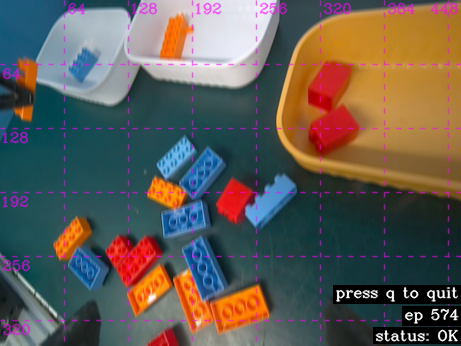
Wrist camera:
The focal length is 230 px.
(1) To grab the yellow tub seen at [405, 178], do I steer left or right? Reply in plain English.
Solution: For alignment with the yellow tub seen at [405, 178], the direction of travel is right.
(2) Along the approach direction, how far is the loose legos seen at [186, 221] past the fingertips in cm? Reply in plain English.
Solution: Depth-wise, along the approach, the loose legos seen at [186, 221] lies in front of the fingers by 19.8 cm.
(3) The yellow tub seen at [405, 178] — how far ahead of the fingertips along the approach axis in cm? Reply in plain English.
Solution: The gripper's remaining advance to be level with the yellow tub seen at [405, 178] is 11.8 cm.
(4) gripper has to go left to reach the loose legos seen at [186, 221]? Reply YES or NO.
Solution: YES
